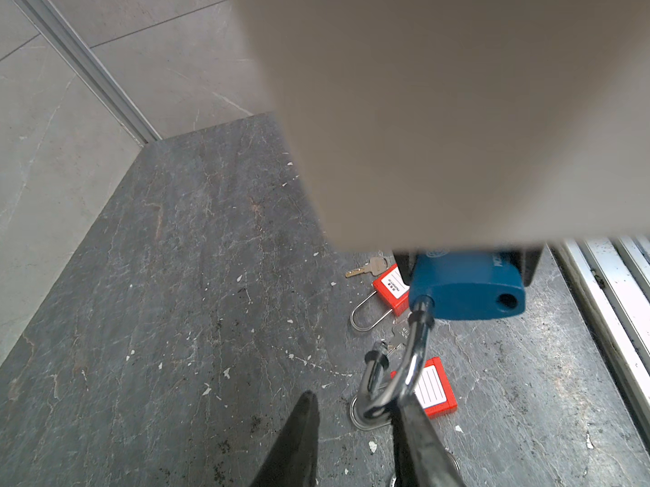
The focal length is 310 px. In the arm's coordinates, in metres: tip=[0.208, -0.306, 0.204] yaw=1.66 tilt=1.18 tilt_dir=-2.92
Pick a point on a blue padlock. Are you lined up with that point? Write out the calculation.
Blue padlock: at (472, 283)
Going straight down, the gripper lands at: (425, 466)
Gap right in the picture ≈ 0.043 m
Gap up in the picture ≈ 0.031 m
Picture right, in the arm's axes = (cos(yaw), sin(yaw)) = (cos(1.66), sin(1.66)) = (-0.089, 0.996)
Picture up, in the arm's axes = (-sin(yaw), cos(yaw)) = (-0.996, -0.089)
Move = gap right × picture right + gap up × picture up = 0.043 × (-0.089, 0.996) + 0.031 × (-0.996, -0.089) = (-0.035, 0.040) m
New position = tip + move = (0.208, -0.306) + (-0.035, 0.040) = (0.173, -0.266) m
Distance to move = √((-0.035)² + 0.040²) = 0.053 m
Lined up (within 0.02 m)? 0.053 ≥ 0.02, so no
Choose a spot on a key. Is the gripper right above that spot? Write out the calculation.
Key: at (375, 266)
Going straight down, the gripper lands at: (425, 466)
Gap right in the picture ≈ -0.030 m
Gap up in the picture ≈ 0.179 m
Picture right, in the arm's axes = (cos(yaw), sin(yaw)) = (cos(1.66), sin(1.66)) = (-0.089, 0.996)
Picture up, in the arm's axes = (-sin(yaw), cos(yaw)) = (-0.996, -0.089)
Move = gap right × picture right + gap up × picture up = -0.030 × (-0.089, 0.996) + 0.179 × (-0.996, -0.089) = (-0.176, -0.046) m
New position = tip + move = (0.208, -0.306) + (-0.176, -0.046) = (0.032, -0.352) m
Distance to move = √((-0.176)² + (-0.046)²) = 0.182 m
Lined up (within 0.02 m)? 0.182 ≥ 0.02, so no
